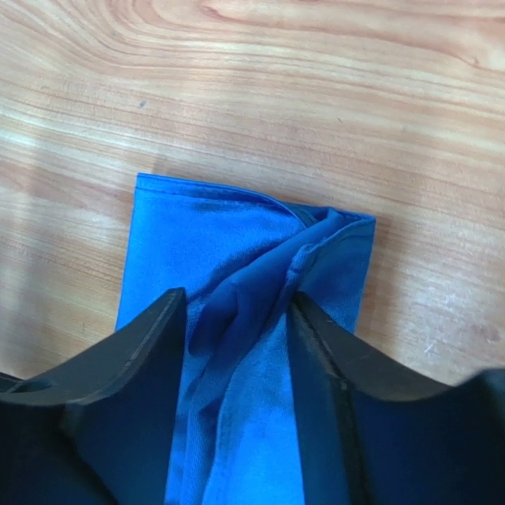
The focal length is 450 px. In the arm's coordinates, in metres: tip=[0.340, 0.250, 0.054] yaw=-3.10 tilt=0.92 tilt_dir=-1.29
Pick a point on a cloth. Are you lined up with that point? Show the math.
Cloth: pixel (230, 244)
Going straight down, the gripper lands at: (233, 302)
Offset right in the picture ≈ -0.008 m
Offset up in the picture ≈ 0.019 m
Picture right, in the arm's axes = (cos(yaw), sin(yaw)) = (cos(-3.10), sin(-3.10)) = (-0.999, -0.042)
Picture up, in the arm's axes = (-sin(yaw), cos(yaw)) = (0.042, -0.999)
Move = offset right · picture right + offset up · picture up = -0.008 · (-0.999, -0.042) + 0.019 · (0.042, -0.999) = (0.009, -0.019) m
Target = tip + move = (0.340, 0.250) + (0.009, -0.019) = (0.349, 0.231) m
Length of the move = √(0.009² + (-0.019)²) = 0.021 m
Lined up (within 0.02 m)? 0.021 ≥ 0.02, so no
